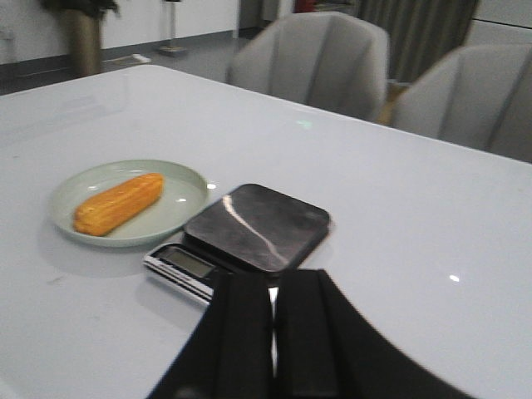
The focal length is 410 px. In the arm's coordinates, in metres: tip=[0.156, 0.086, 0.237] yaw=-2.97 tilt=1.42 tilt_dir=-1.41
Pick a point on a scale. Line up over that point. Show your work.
Scale: at (258, 229)
Where the gripper would land: (274, 302)
Error right in the picture ≈ -0.004 m
Error up in the picture ≈ 0.302 m
Picture right, in the arm's axes = (cos(yaw), sin(yaw)) = (cos(-2.97), sin(-2.97)) = (-0.985, -0.171)
Picture up, in the arm's axes = (-sin(yaw), cos(yaw)) = (0.171, -0.985)
Move = error right × picture right + error up × picture up = -0.004 × (-0.985, -0.171) + 0.302 × (0.171, -0.985) = (0.056, -0.297) m
New position = tip + move = (0.156, 0.086) + (0.056, -0.297) = (0.212, -0.211) m
Length of the move = √(0.056² + (-0.297)²) = 0.302 m
Lined up to begin with (within 0.02 m)? 0.302 ≥ 0.02, so no
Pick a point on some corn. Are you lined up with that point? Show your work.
Corn: at (110, 208)
Where the gripper would land: (274, 302)
Error right in the picture ≈ -0.179 m
Error up in the picture ≈ 0.324 m
Picture right, in the arm's axes = (cos(yaw), sin(yaw)) = (cos(-2.97), sin(-2.97)) = (-0.985, -0.171)
Picture up, in the arm's axes = (-sin(yaw), cos(yaw)) = (0.171, -0.985)
Move = error right × picture right + error up × picture up = -0.179 × (-0.985, -0.171) + 0.324 × (0.171, -0.985) = (0.232, -0.289) m
New position = tip + move = (0.156, 0.086) + (0.232, -0.289) = (0.388, -0.203) m
Length of the move = √(0.232² + (-0.289)²) = 0.371 m
Lined up (within 0.02 m)? 0.371 ≥ 0.02, so no
